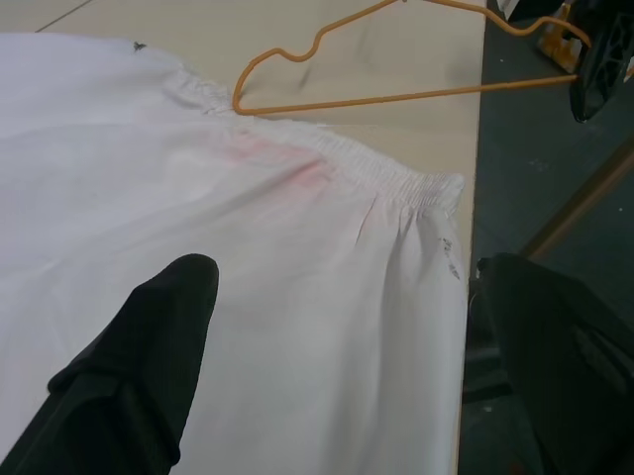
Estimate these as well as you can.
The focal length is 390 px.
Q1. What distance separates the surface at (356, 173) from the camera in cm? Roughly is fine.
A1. The depth of the surface at (356, 173) is 24 cm.

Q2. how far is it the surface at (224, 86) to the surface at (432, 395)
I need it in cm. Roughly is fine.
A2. Measured in 3D, the distance from the surface at (224, 86) to the surface at (432, 395) is 25 cm.

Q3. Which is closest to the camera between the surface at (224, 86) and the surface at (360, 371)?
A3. Of the surface at (224, 86) and the surface at (360, 371), the shallower in depth is the surface at (360, 371).

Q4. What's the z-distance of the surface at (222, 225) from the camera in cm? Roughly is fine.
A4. In camera coordinates, the surface at (222, 225) has a depth of 20 cm.

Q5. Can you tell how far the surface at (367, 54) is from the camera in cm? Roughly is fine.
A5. The distance between the camera and the surface at (367, 54) comes out to 37 cm.

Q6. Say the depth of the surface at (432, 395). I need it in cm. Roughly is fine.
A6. In camera coordinates, the surface at (432, 395) has a depth of 16 cm.

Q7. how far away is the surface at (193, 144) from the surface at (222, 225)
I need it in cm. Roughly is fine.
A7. The direct distance between the surface at (222, 225) and the surface at (193, 144) works out to 6 cm.

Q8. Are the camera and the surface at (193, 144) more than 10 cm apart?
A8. Yes

